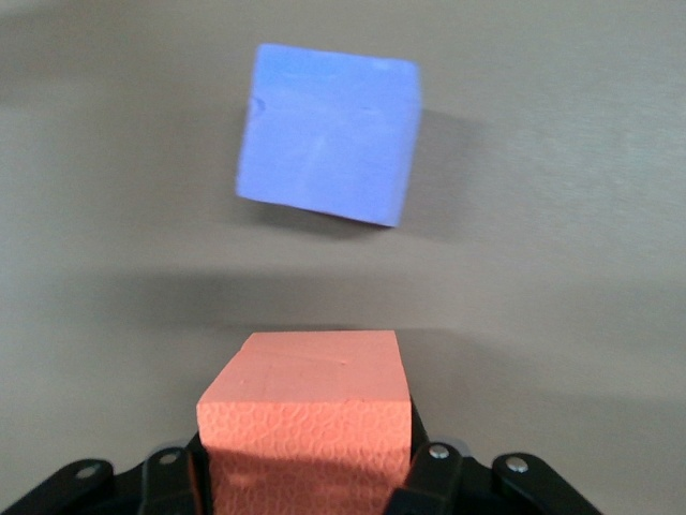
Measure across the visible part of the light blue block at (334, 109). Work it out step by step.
True size ≈ 5.6 cm
Endpoints: (318, 210), (343, 53)
Size in pixels = sqrt((343 - 318)^2 + (210 - 53)^2) = 159 px
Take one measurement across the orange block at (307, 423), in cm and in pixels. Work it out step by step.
True size ≈ 5.7 cm
Endpoints: (198, 425), (411, 422)
Size in pixels = sqrt((411 - 198)^2 + (425 - 422)^2) = 213 px
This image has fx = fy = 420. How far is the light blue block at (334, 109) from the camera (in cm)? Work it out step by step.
Distance from the camera = focal length * true size / size in pixels = 420 * 5.6 / 159 = 14.8 cm
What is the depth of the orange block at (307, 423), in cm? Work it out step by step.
Distance from the camera = focal length * true size / size in pixels = 420 * 5.7 / 213 = 11.2 cm
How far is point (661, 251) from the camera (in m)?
0.183
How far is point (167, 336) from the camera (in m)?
0.233
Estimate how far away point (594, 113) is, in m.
0.184
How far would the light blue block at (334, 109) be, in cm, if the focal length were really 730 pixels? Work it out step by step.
Distance from the camera = focal length * true size / size in pixels = 730 * 5.6 / 159 = 25.7 cm
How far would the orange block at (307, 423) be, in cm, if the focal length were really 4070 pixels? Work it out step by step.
Distance from the camera = focal length * true size / size in pixels = 4070 * 5.7 / 213 = 108.9 cm
